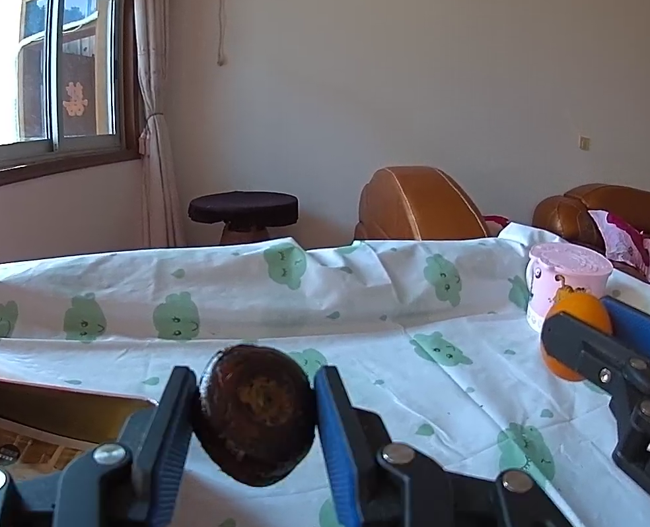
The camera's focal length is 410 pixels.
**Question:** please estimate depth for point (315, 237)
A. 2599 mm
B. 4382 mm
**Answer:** A.

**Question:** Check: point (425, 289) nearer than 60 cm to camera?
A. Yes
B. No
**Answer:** A.

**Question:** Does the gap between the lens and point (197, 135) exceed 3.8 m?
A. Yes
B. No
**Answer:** B.

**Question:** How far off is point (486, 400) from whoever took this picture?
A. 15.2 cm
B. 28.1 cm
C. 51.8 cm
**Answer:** B.

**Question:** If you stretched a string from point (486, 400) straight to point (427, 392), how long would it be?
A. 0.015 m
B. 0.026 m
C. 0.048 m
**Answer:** C.

